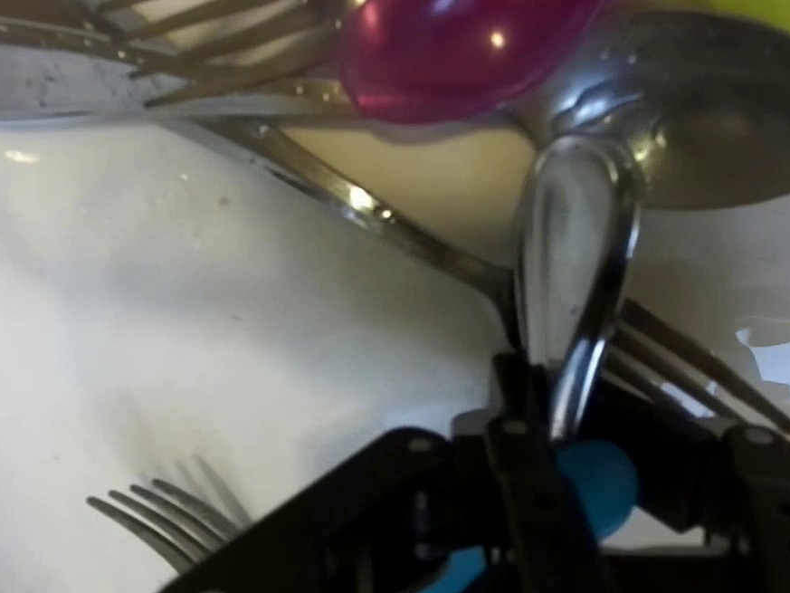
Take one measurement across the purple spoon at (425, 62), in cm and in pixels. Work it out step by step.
Physical span ≈ 4.5 cm
Edge pixels: (339, 62), (562, 62)
Span in the image = 562 − 339 = 223 px
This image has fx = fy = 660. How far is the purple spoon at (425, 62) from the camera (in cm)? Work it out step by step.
Distance = focal length × physical span ÷ span in the image = 660 × 4.5 ÷ 223 = 13.3 cm
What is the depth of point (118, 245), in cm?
16.2
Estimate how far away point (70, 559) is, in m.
0.194
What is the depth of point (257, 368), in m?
0.172
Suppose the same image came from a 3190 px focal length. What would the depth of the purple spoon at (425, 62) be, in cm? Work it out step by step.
Distance = focal length × physical span ÷ span in the image = 3190 × 4.5 ÷ 223 = 64.4 cm
